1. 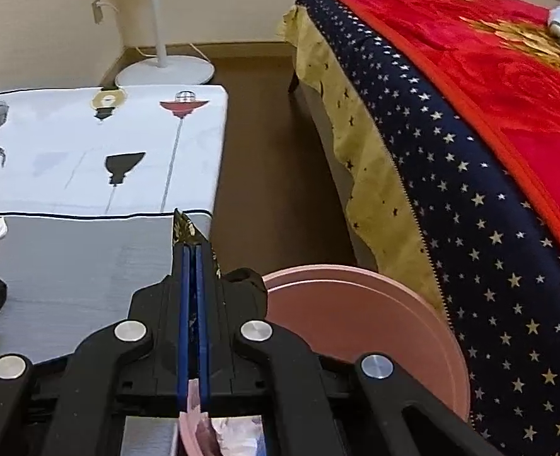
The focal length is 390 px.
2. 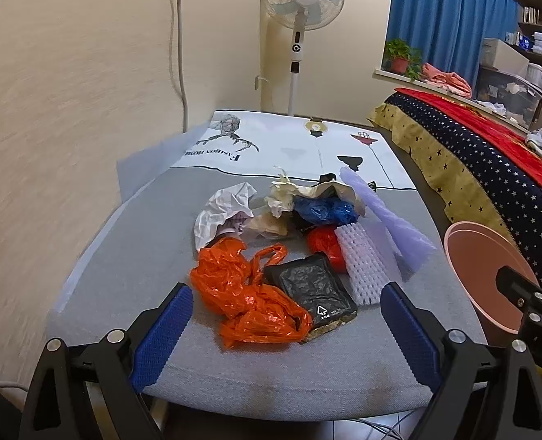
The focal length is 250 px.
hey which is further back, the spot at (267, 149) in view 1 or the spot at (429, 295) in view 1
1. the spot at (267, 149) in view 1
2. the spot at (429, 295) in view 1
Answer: 1
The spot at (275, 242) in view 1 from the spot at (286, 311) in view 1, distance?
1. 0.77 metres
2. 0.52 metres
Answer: 2
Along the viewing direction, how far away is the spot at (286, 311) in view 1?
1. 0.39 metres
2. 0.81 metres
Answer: 1
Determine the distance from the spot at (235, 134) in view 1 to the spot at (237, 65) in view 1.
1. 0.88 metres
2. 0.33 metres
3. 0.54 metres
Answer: 3
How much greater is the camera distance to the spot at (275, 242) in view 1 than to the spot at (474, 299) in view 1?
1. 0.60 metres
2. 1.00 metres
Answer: 1
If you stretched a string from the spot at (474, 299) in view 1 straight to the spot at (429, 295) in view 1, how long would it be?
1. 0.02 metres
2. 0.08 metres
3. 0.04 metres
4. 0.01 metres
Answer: 2
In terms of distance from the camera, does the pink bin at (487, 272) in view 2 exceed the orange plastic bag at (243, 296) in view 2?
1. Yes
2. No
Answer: 1
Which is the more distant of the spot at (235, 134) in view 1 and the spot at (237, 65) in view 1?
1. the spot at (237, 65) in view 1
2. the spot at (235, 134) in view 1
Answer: 1
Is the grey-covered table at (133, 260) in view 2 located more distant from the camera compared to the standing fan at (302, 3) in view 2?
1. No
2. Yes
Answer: 1
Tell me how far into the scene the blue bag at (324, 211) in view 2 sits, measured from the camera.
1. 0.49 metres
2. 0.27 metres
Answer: 2
